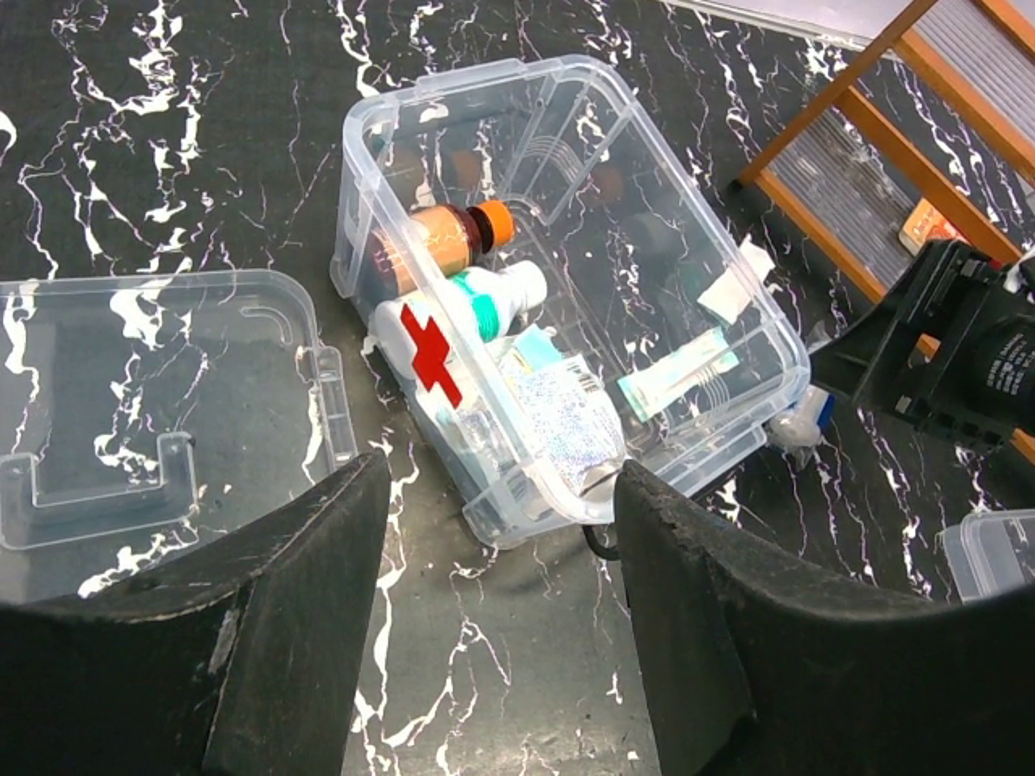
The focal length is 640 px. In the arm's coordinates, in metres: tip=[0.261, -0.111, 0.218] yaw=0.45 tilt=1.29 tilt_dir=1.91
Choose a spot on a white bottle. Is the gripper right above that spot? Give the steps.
White bottle: pixel (482, 299)
Going straight down, the gripper lands at: (365, 572)
Gap right in the image ≈ 0.045 m
Gap up in the image ≈ 0.146 m
Image right, in the arm's axes = (cos(yaw), sin(yaw)) = (cos(0.45), sin(0.45)) = (0.900, 0.435)
Image up, in the arm's axes = (-sin(yaw), cos(yaw)) = (-0.435, 0.900)
Move = gap right * image right + gap up * image up = 0.045 * (0.900, 0.435) + 0.146 * (-0.435, 0.900) = (-0.023, 0.151) m
Target = tip + move = (0.261, -0.111) + (-0.023, 0.151) = (0.238, 0.040) m
Distance to move = sqrt((-0.023)^2 + 0.151^2) = 0.153 m
Lined up (within 0.02 m)? 0.153 >= 0.02, so no
